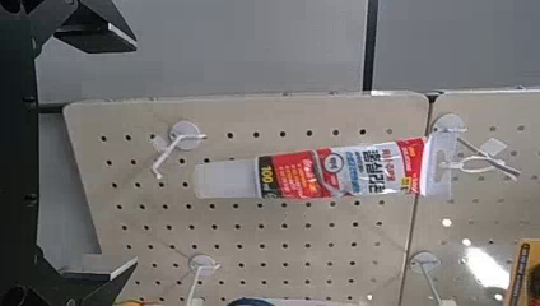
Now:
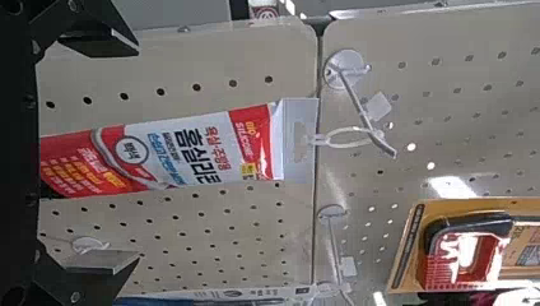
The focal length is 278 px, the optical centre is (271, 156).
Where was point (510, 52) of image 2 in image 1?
out of view
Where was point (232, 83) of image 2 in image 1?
[363, 132]
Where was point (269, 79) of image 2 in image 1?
[390, 131]
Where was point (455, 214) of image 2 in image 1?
out of view
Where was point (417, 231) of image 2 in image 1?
[524, 273]
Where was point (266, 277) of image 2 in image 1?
out of view
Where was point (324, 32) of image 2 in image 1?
[434, 101]
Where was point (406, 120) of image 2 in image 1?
[497, 174]
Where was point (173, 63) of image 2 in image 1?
[323, 116]
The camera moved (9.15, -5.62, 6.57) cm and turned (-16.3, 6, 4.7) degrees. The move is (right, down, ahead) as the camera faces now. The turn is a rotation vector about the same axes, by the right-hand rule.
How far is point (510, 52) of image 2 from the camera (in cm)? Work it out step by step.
Same point in image 1: out of view, so can't triangulate
Depth by eye ≈ 23.0 cm
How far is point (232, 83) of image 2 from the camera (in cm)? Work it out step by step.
Same point in image 1: (363, 132)
Lens distortion: small
Corrected for the turn = (363, 132) rotated by (16.3, -6, -4.7) degrees = (331, 43)
Parallax in x = 331 − 232 = 99 px
Pixels from centre = 331 − 271 = 60 px
Depth = (focal length × move right − pixels from centre × move ahead) / parallax = (278 × 9.15 − 60 × 6.57) / 99 = (2543.7 − 394.2) / 99 = 2149.5 / 99 = 21.7 cm
